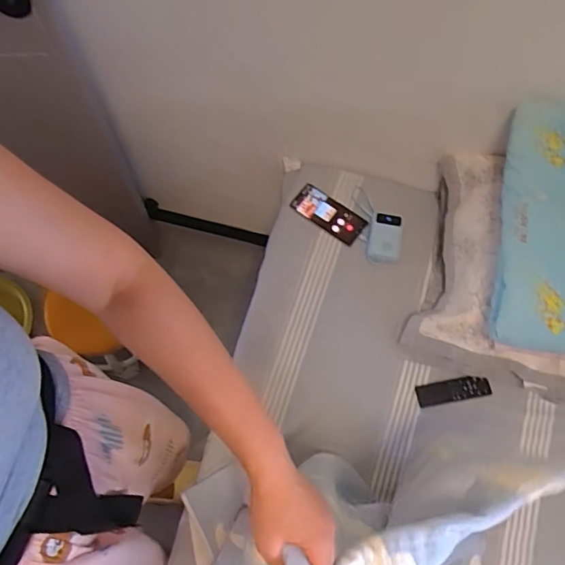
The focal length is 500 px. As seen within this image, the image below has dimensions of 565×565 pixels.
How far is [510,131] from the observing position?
82.0cm

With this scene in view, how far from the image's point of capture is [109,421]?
0.552 metres

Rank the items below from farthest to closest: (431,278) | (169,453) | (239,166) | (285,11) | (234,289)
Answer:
1. (234,289)
2. (239,166)
3. (431,278)
4. (169,453)
5. (285,11)

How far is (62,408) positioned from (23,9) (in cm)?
57.3

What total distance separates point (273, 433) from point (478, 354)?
1.844 feet

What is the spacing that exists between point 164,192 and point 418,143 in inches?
27.92

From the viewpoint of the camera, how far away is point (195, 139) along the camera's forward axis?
1.070 m

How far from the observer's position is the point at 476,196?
90.3 cm

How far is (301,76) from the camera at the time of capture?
795 millimetres

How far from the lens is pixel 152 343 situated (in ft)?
1.408

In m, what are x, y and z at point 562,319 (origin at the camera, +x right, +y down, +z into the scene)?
(0.411, 0.054, 0.734)

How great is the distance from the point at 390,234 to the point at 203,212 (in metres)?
0.584

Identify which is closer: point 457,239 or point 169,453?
point 169,453

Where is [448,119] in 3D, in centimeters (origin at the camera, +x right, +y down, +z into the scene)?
(27.8, -27.4, 84.0)

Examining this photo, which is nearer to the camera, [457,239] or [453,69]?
[453,69]

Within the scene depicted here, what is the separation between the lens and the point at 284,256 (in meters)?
1.035

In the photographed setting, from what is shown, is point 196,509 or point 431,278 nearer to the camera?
point 196,509

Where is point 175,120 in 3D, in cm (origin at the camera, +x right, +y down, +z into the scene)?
(-21.9, -33.0, 102.0)

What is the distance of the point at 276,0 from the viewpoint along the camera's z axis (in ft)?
2.081

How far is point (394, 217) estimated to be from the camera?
103.0 centimetres

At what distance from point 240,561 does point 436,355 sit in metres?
0.487

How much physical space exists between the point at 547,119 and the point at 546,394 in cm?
48.3

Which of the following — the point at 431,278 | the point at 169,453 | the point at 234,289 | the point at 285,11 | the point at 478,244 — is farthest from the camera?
the point at 234,289
